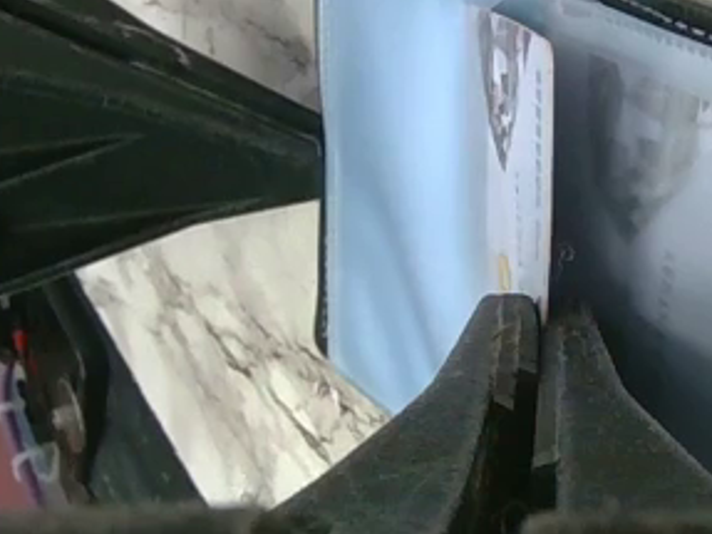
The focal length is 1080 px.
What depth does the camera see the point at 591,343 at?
11.9 centimetres
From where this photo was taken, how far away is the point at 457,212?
18.4 centimetres
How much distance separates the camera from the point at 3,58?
19.7 centimetres
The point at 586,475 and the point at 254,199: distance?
15.1 centimetres
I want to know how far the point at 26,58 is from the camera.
19.9 centimetres
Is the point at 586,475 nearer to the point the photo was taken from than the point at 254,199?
Yep
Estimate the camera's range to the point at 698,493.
7.9 centimetres
